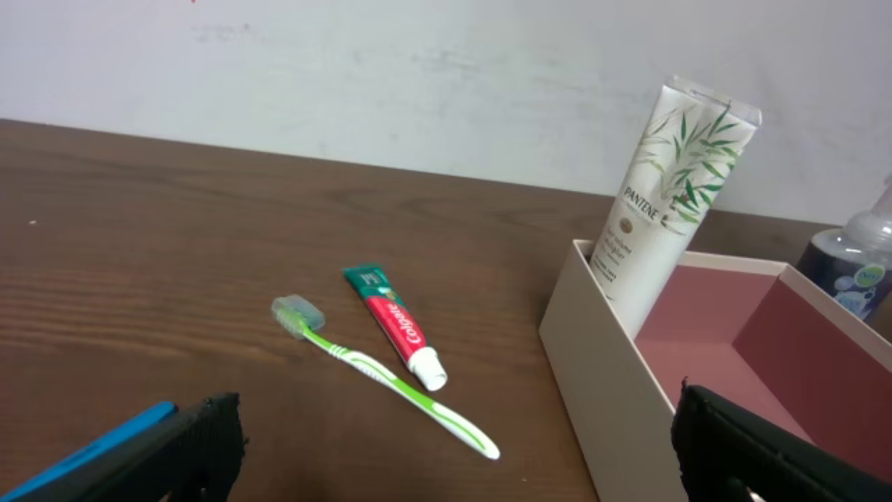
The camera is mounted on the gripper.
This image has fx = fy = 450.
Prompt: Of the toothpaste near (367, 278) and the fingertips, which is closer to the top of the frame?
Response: The toothpaste near (367, 278) is closer to the top edge than the fingertips.

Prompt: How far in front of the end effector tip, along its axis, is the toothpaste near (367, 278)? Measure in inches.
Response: Counting only the direction the gripper points, the toothpaste near (367, 278) is ahead of the jaw tips by 10.1 inches.

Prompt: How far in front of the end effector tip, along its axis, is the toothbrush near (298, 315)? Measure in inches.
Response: Counting only the direction the gripper points, the toothbrush near (298, 315) is ahead of the jaw tips by 7.9 inches.

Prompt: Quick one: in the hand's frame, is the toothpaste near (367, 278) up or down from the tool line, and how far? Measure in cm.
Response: The TCP, moving up or down in the end effector's frame to center on the toothpaste near (367, 278), needs to go 11.2 centimetres down.

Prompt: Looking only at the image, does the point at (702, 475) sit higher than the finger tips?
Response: No.

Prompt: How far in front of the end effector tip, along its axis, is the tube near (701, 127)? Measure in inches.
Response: Counting only the direction the gripper points, the tube near (701, 127) is ahead of the jaw tips by 6.7 inches.

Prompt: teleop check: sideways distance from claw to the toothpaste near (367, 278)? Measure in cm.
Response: Measured left/right from the fingertips, the toothpaste near (367, 278) sits 6.8 centimetres left.

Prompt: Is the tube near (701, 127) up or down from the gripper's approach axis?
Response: In gripper coordinates, pointing straight at the tube near (701, 127) requires the gripper to move up.

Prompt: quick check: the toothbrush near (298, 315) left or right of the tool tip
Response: To bring the tool in line with the toothbrush near (298, 315), nudge it left.

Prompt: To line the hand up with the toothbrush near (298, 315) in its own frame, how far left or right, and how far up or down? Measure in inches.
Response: The sideways and vertical offset from the gripper's axis to the toothbrush near (298, 315) is 4.2 inches left and 4.4 inches down.

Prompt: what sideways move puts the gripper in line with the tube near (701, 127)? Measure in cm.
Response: The side-to-side move that centers the gripper on the tube near (701, 127) is 13.3 centimetres right.

